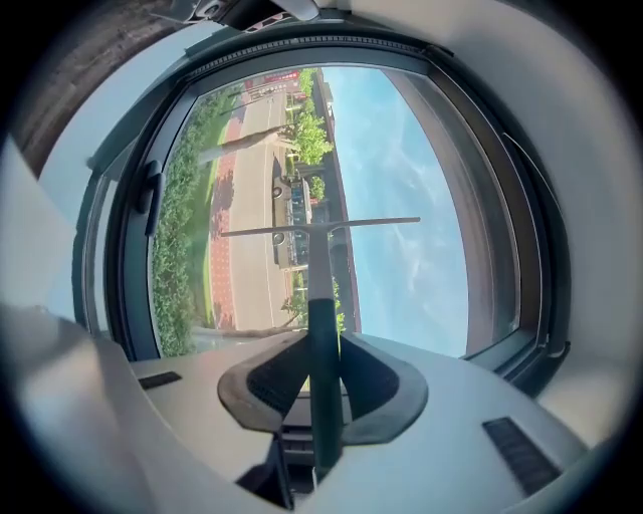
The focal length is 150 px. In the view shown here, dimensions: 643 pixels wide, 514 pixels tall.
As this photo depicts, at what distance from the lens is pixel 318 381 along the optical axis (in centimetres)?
8.4

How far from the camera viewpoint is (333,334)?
0.323ft

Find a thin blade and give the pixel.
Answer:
[322, 226]

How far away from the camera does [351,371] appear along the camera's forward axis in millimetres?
83

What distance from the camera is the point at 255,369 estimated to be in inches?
2.29

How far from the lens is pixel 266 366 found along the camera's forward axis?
64mm

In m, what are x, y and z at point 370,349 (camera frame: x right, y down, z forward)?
(0.025, 0.050, 0.074)

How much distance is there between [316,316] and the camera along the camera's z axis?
4.07 inches

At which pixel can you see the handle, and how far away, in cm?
(324, 330), 10.0 cm

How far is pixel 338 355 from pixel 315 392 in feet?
0.095

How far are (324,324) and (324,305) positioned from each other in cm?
1.3

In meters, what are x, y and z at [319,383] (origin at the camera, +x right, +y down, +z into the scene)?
(-0.003, 0.083, 0.083)

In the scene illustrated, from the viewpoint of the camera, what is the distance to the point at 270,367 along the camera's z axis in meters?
0.066

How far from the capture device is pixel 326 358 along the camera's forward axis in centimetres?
9.2
